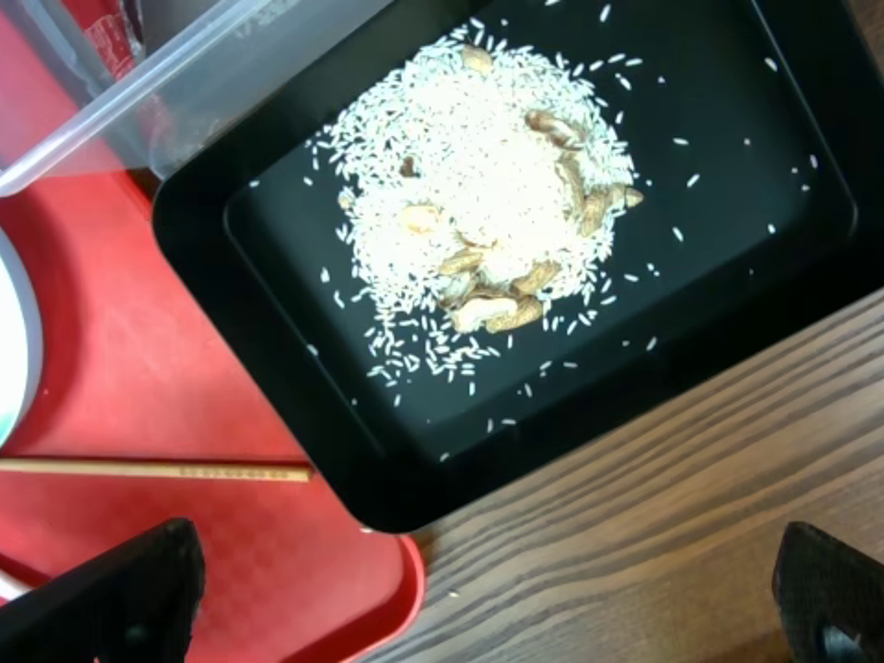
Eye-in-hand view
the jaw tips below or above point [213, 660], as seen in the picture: above
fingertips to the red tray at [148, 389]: 283 millimeters
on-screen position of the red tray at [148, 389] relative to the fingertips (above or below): above
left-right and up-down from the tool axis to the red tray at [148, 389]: left 181 millimeters, down 87 millimeters
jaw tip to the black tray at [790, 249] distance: 223 millimeters
